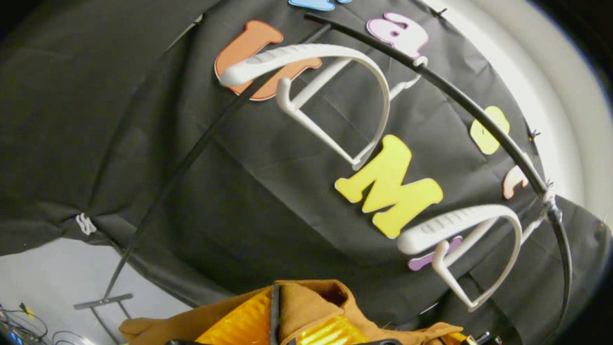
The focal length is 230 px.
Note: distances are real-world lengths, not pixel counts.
**How distant is point (164, 67) from point (353, 65)? Answer in a sentence.**
The straight-line distance between point (353, 65) and point (164, 67) is 26.4 in.

**What is the depth value of point (119, 115)? Answer in a sentence.**
The camera depth at point (119, 115) is 24.7 in.

**Let me check the distance from point (119, 115) to point (137, 118). Tell me briefly.**
Straight-line distance, point (119, 115) to point (137, 118): 3.8 in.

**Point (164, 67) — depth? Answer in a sentence.**
From the lens, point (164, 67) is about 24.6 in away.

